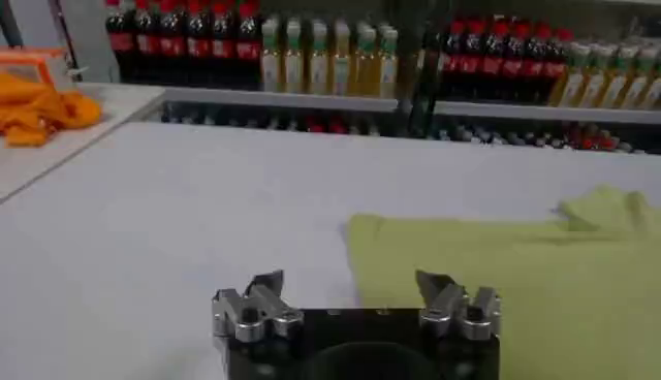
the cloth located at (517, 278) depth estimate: 32.8 cm
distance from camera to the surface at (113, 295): 27.4 cm
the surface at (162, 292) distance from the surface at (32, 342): 8.4 cm
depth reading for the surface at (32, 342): 23.6 cm
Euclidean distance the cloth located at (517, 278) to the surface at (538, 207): 16.8 cm
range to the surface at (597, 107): 116.6 cm
